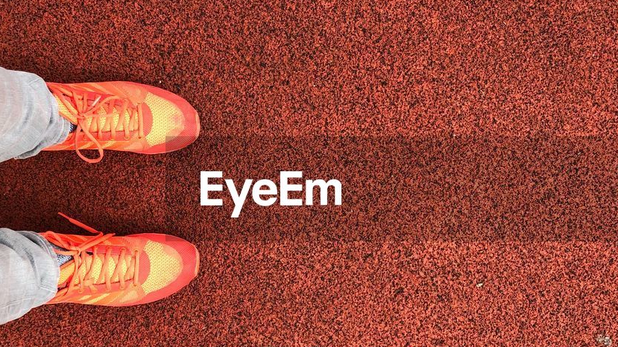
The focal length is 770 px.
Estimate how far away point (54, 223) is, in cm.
110.4
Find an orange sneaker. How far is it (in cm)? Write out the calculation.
Position in the image: (123, 119)
Opposite edges: (60, 111), (200, 124)
Span in the image = sqrt((200 - 60)^2 + (124 - 111)^2) = 141 px
Real span ≈ 19.5 cm
Depth = focal length * real span / span in the image = 770 * 19.5 / 141 = 106.5 cm
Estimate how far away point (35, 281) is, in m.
0.975
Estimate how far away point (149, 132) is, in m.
1.074
